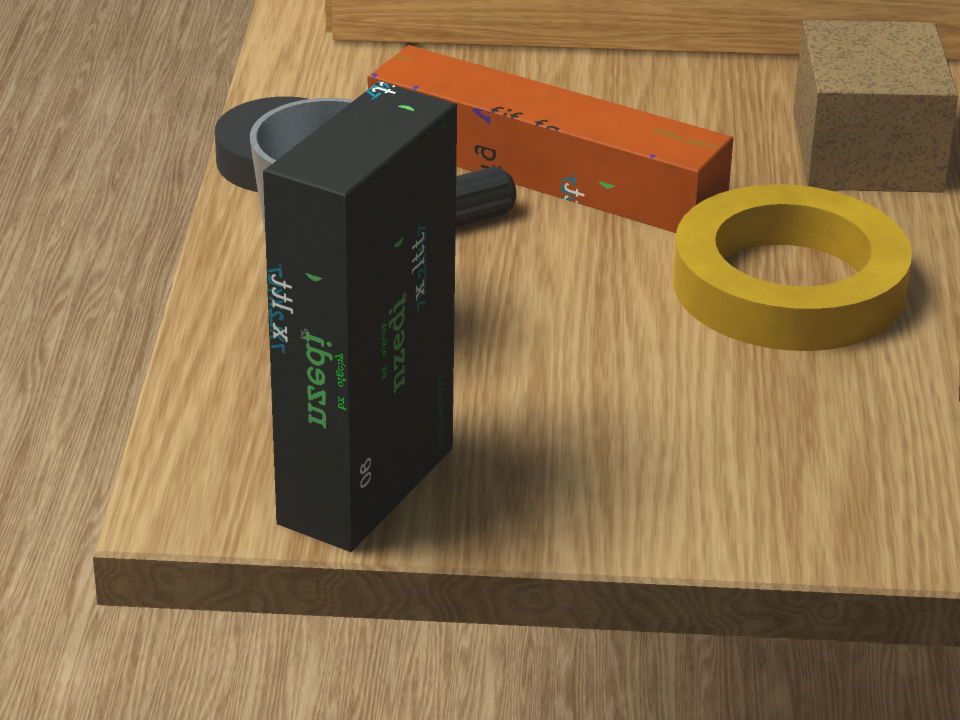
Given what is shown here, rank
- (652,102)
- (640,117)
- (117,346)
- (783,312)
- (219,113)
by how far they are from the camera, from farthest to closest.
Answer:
1. (219,113)
2. (117,346)
3. (652,102)
4. (640,117)
5. (783,312)

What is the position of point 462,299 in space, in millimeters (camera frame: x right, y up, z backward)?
(-9, 29, -1192)

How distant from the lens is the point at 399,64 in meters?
1.307

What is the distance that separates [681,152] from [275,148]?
0.731 feet

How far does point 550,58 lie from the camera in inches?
55.17

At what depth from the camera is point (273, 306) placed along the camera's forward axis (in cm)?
97.9

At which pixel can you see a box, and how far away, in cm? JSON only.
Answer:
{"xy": [570, 140], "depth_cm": 125.0}

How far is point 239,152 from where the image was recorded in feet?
4.160

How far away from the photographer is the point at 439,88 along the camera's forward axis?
50.60 inches

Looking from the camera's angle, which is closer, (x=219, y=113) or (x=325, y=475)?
(x=325, y=475)

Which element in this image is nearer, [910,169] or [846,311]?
[846,311]

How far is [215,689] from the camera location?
1.950 m

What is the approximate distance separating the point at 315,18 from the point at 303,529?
486 mm

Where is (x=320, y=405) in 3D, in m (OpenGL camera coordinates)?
(-0.065, -0.018, -0.994)

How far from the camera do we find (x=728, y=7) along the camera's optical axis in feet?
4.558

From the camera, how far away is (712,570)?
1.024m

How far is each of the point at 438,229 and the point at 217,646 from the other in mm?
1042

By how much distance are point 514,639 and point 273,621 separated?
0.200 m
